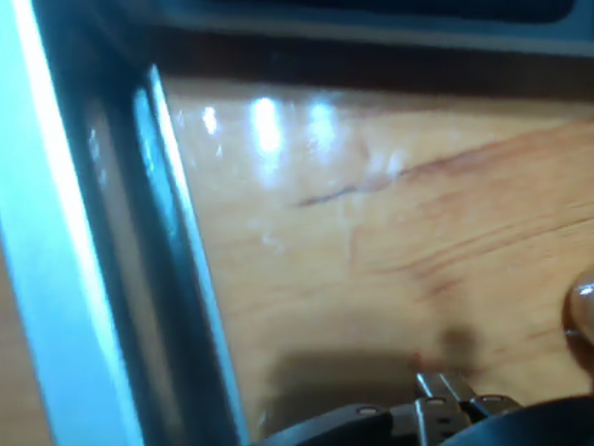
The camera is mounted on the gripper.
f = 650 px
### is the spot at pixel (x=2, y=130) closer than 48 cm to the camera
yep

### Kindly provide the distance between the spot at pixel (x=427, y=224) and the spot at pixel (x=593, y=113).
15.5 cm or so.

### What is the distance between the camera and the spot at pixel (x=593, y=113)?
Depth: 49.8 cm.

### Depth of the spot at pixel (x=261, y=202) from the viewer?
I'd estimate 49.4 cm.

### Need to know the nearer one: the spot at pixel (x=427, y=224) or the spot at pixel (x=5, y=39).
Should be the spot at pixel (x=5, y=39).

